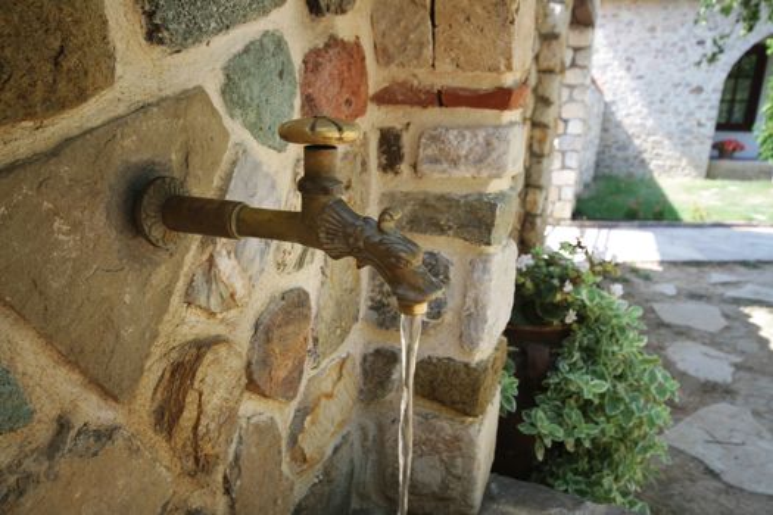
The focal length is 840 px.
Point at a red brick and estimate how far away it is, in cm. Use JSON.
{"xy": [486, 97], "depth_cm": 88.0}
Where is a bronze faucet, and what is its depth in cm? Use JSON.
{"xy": [306, 222], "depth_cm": 59.0}
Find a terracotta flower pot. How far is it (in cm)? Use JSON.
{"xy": [529, 387], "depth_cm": 136.4}
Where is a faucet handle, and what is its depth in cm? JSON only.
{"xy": [320, 131], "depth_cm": 56.0}
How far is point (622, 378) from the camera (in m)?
1.406
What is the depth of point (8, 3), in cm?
50.0
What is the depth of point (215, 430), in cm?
68.7
